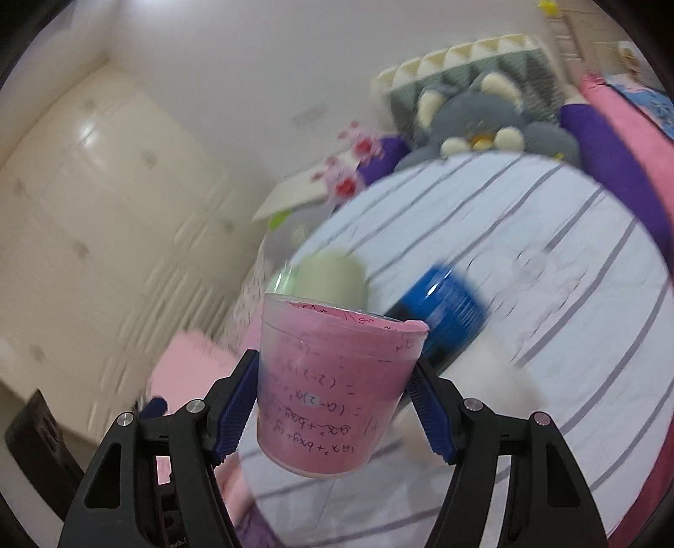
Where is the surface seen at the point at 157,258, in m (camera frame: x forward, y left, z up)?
(1.466, 1.190, 0.207)

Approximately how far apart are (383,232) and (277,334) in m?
0.290

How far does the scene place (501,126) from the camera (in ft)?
1.693

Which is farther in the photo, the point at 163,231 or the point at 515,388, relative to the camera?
the point at 163,231

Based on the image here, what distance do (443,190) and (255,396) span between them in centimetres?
33.8

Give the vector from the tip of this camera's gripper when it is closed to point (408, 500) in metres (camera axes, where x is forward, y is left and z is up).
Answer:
(0.018, -0.059, -0.131)

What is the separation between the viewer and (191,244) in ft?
5.395

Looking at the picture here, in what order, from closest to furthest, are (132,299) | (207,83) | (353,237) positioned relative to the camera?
(353,237) < (207,83) < (132,299)

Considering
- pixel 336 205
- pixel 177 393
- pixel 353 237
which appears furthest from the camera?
pixel 177 393

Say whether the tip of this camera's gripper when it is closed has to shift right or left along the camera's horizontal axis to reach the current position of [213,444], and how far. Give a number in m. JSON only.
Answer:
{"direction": "left", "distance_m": 0.036}

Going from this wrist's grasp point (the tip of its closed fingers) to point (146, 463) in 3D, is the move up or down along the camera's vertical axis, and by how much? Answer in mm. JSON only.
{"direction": "down", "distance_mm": 21}

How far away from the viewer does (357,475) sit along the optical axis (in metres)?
0.186

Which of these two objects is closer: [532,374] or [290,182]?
[532,374]

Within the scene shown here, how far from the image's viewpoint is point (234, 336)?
1.318 meters

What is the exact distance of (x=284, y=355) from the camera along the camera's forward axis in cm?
8.4

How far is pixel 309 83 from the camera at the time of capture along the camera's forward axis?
3.201 ft

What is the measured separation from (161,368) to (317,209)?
108.3 cm

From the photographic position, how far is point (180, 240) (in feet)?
5.201

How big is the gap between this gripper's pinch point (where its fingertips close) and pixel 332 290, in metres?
0.130

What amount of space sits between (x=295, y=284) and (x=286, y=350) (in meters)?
0.234

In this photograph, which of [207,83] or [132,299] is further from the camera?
[132,299]

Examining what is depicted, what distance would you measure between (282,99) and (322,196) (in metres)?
0.627

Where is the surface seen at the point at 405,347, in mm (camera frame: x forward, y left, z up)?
(81, -24, -19)

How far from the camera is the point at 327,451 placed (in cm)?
8.1

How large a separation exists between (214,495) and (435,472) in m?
0.180

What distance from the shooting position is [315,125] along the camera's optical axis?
4.013 ft

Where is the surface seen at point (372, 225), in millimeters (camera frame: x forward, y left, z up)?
(371, -58, 93)
